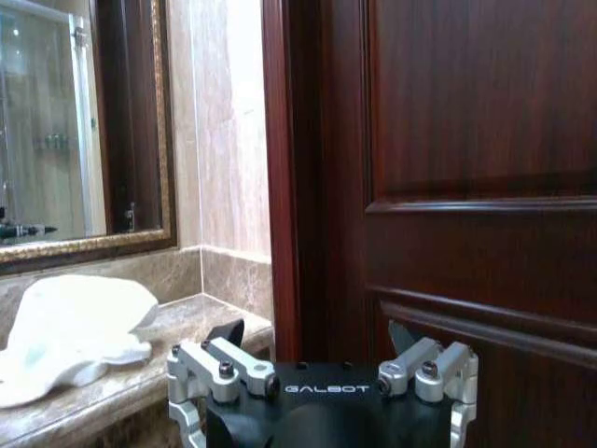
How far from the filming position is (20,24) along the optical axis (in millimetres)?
1913

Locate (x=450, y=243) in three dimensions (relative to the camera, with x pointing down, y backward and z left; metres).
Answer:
(0.021, -0.549, -0.268)

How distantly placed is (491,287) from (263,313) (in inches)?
19.73

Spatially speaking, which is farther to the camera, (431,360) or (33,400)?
(33,400)

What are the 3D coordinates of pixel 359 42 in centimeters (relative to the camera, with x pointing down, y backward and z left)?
(-30.2, -65.5, -12.3)

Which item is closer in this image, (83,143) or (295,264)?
(295,264)

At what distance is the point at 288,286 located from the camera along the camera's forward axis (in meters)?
0.703

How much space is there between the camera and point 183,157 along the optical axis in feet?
3.165

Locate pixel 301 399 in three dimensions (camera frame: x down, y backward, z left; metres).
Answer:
(0.049, -0.113, 0.000)

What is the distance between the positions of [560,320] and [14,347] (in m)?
0.930

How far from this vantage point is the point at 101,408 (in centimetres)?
49.3

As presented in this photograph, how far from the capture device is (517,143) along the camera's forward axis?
470 mm

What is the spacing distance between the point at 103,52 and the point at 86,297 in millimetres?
1517

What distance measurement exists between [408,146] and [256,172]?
381mm

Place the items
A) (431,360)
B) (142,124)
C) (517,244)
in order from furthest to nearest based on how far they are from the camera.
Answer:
(142,124) → (517,244) → (431,360)

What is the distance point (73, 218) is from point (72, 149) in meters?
0.367

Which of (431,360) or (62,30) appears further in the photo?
(62,30)

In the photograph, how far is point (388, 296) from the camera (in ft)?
2.116

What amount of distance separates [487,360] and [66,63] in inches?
103.25

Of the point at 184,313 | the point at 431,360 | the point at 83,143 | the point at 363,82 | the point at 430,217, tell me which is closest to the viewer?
the point at 431,360

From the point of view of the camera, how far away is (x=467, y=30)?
19.99 inches

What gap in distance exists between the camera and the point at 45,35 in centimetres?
199.1

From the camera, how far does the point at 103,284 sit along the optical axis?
60.6 cm
